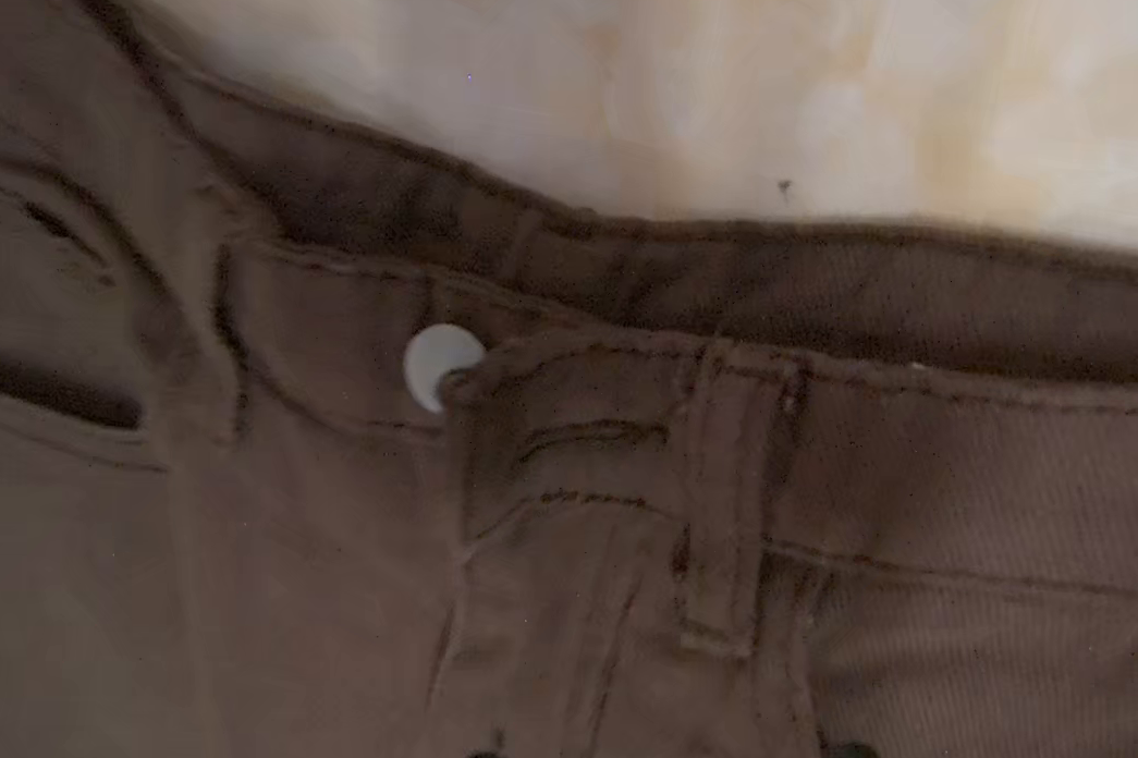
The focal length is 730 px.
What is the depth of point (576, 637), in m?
0.155
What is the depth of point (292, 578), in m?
0.166
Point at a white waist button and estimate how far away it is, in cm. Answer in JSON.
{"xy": [442, 368], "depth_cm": 14.9}
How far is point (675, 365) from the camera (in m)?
0.137
